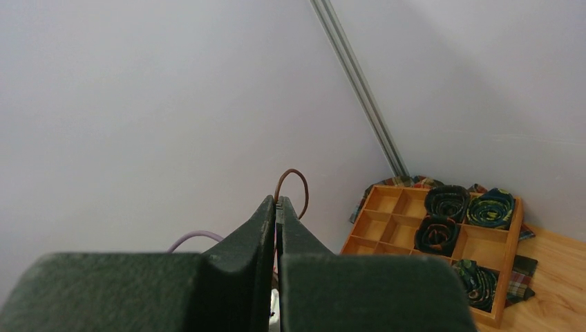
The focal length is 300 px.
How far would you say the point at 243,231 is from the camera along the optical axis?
97 millimetres

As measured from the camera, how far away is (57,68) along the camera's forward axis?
0.558m

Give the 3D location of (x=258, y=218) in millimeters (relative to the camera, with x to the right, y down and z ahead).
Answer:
(-12, 20, 110)

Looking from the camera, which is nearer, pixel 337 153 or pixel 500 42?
pixel 500 42

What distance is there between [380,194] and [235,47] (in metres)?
0.549

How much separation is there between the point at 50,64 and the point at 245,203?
19.40 inches

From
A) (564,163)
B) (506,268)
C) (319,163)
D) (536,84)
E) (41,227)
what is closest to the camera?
(536,84)

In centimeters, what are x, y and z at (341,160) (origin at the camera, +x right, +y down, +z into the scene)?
(14.8, -1.2, 85.7)

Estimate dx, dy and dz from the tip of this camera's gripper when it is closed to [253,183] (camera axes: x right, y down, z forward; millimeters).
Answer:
(-87, 30, 618)

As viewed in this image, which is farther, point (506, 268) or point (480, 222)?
point (480, 222)

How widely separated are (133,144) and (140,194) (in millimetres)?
113

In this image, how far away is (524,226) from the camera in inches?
24.91

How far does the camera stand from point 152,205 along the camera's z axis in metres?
0.678

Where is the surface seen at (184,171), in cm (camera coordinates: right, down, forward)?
(-24.7, 1.6, 69.2)

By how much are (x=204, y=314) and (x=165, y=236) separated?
29.17 inches

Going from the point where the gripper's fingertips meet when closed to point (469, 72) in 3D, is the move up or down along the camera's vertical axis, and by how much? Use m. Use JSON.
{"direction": "up", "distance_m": 0.184}

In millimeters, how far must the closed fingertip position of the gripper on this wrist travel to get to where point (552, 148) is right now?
562

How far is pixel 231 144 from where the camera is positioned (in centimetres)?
72.2

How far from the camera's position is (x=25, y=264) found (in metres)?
0.602

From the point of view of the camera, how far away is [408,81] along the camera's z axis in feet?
2.194

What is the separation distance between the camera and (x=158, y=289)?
0.032m

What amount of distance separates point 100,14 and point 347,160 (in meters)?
0.671

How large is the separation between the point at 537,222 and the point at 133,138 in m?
0.875

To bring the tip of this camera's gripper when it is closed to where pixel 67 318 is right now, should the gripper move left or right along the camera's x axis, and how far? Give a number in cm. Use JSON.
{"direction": "left", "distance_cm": 1.7}

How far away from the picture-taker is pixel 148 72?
0.620 metres

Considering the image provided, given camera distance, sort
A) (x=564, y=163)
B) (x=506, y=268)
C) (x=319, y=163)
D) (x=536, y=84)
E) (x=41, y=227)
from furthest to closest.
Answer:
(x=319, y=163)
(x=41, y=227)
(x=506, y=268)
(x=564, y=163)
(x=536, y=84)
